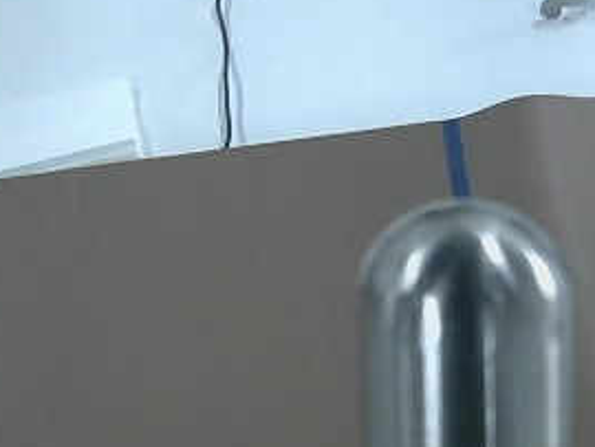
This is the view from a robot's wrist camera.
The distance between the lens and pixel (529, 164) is 0.597 meters.
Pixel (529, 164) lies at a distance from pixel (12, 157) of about 0.411 meters.
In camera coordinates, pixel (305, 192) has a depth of 0.612 meters.
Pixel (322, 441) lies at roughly 0.522 meters from the camera.
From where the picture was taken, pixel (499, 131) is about 0.614 meters away.
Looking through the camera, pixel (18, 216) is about 0.635 meters away.
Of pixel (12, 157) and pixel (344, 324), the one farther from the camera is pixel (12, 157).
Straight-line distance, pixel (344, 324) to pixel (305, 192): 0.094 meters.
